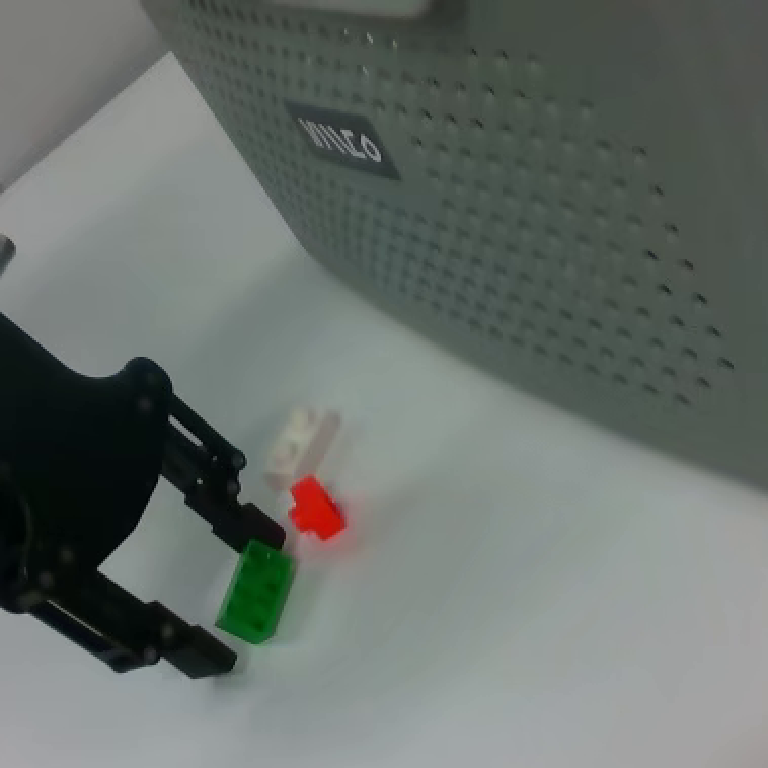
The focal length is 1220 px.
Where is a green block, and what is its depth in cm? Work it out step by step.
Pixel: (260, 594)
Edge pixels: (229, 583), (284, 603)
Size in the image = √((284 − 229)² + (603 − 583)²) = 59 px
Actual size ≈ 1.9 cm
Distance from the camera = focal length × actual size ÷ size in the image = 1220 × 1.9 ÷ 59 = 39.3 cm
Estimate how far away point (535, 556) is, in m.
0.359
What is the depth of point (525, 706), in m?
0.328
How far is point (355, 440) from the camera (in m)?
0.438
